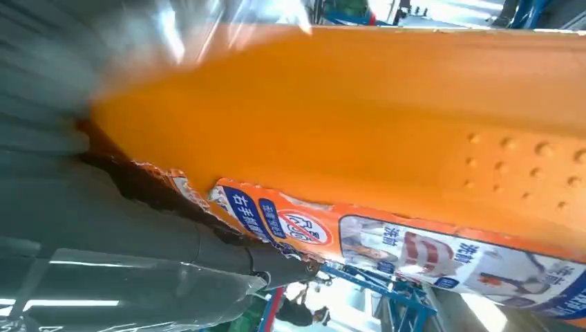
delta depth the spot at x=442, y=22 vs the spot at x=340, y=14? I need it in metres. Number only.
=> 2.74
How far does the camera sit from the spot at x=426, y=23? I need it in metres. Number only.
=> 5.19
